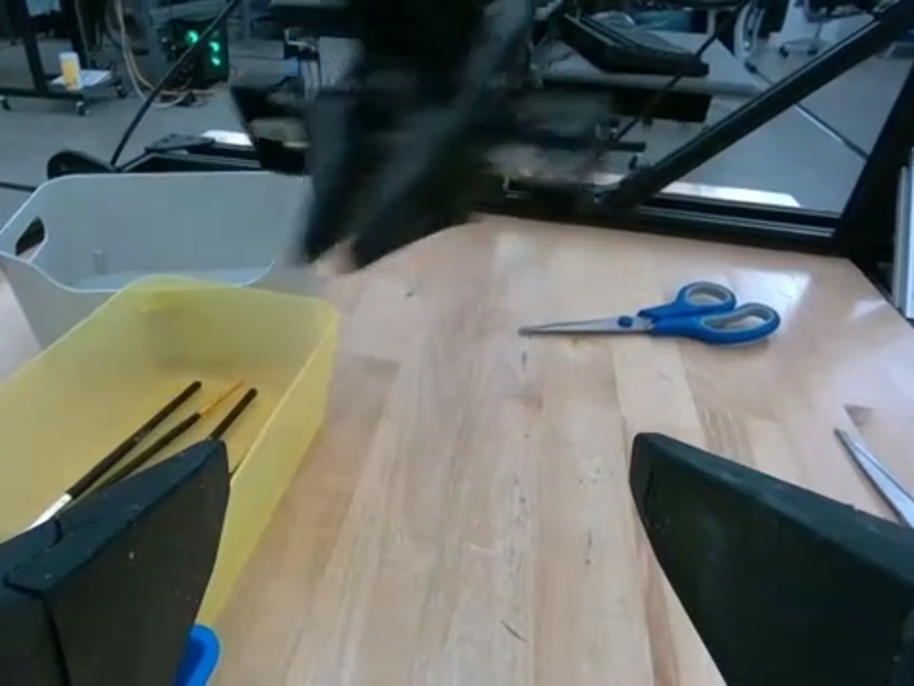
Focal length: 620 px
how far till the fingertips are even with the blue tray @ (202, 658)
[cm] I'd say 4 centimetres.
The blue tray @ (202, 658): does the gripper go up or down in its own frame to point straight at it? Go down.
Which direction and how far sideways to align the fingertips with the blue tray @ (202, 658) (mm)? Roughly 60 millimetres to the left.
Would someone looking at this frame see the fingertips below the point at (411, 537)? No.
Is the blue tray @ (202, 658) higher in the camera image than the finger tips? No.
